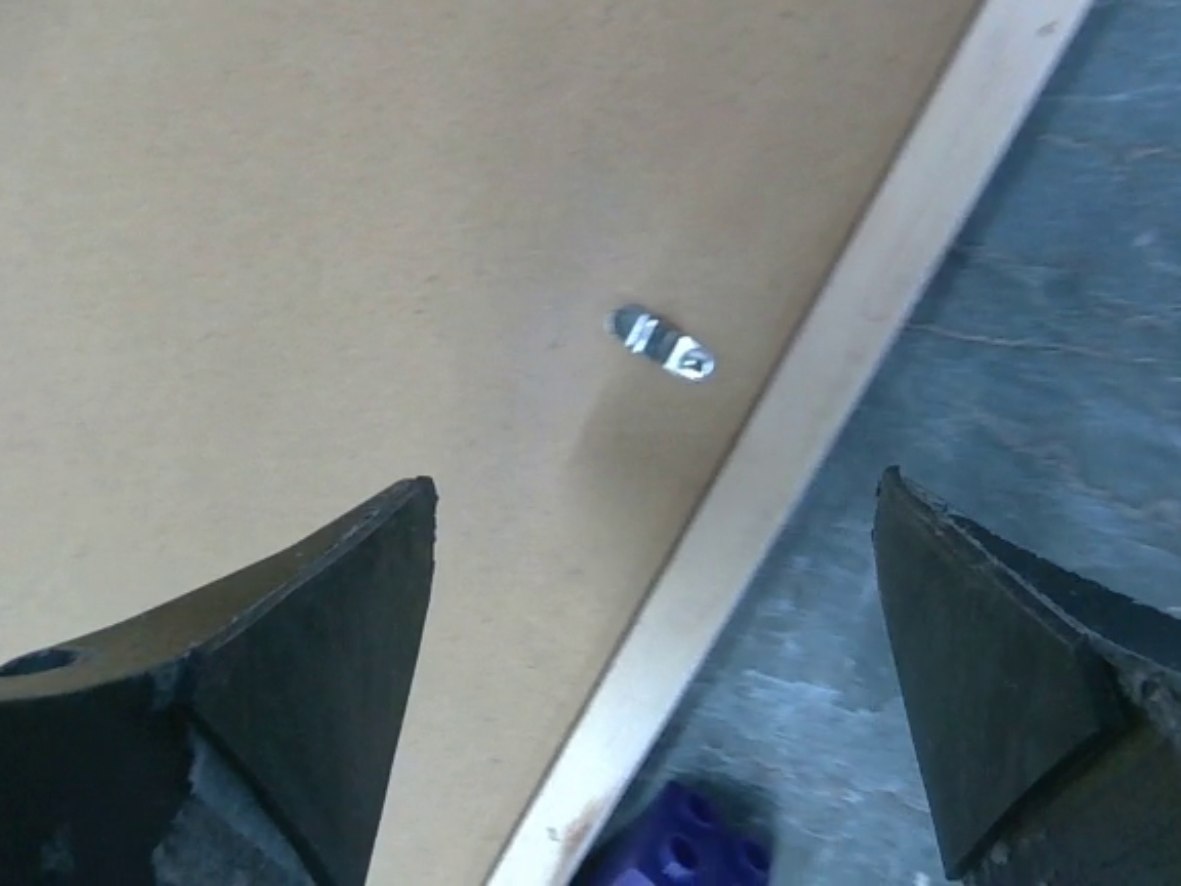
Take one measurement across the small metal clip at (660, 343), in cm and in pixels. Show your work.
Physical span ≈ 2.4 cm
Edges: (611, 314), (710, 372)
Span in the image = √((710 − 611)² + (372 − 314)²) = 115 px
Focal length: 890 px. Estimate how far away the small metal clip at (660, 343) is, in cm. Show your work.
Depth = focal length × physical span / span in the image = 890 × 2.4 / 115 = 18.6 cm
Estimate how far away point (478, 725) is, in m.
0.207
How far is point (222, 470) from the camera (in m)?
0.213
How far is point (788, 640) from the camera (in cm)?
19.5
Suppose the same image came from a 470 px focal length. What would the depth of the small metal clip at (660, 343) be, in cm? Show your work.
Depth = focal length × physical span / span in the image = 470 × 2.4 / 115 = 9.8 cm
